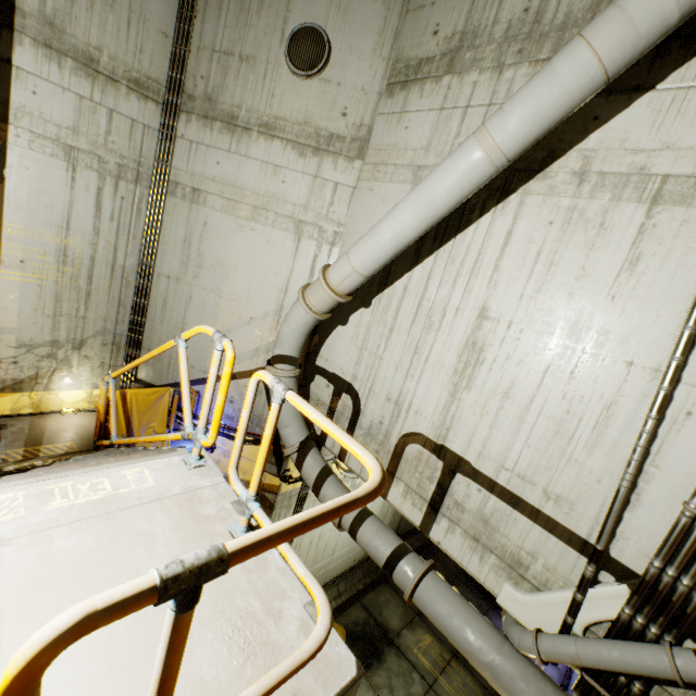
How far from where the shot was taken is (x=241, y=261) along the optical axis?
702cm

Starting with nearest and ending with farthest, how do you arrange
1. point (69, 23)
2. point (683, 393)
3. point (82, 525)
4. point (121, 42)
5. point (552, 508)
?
point (82, 525) → point (683, 393) → point (552, 508) → point (69, 23) → point (121, 42)

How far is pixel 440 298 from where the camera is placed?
5156mm

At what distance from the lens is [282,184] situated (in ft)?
21.6

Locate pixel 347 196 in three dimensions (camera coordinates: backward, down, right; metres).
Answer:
(-6.43, -2.80, -0.01)

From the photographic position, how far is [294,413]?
6168 mm

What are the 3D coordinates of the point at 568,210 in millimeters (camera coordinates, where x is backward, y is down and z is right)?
(-4074, -1611, 2578)

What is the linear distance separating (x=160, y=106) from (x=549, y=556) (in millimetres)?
9589

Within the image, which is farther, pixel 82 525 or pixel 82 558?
pixel 82 525

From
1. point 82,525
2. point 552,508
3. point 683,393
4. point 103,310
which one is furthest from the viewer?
point 103,310

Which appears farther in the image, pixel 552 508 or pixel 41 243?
pixel 41 243

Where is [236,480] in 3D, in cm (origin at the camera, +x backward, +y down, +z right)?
(-290, 110, -93)

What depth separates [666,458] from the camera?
11.3ft

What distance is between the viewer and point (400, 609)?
12.1 meters

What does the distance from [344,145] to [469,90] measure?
87.8 inches

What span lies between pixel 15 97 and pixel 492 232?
7.51m

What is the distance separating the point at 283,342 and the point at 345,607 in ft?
34.4

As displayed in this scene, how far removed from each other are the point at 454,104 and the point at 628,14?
8.69 ft

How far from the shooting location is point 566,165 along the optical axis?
13.5 feet

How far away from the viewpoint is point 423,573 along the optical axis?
4695mm

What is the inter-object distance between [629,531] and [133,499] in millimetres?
4771

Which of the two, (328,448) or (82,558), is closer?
(82,558)

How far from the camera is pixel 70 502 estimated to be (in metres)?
2.62
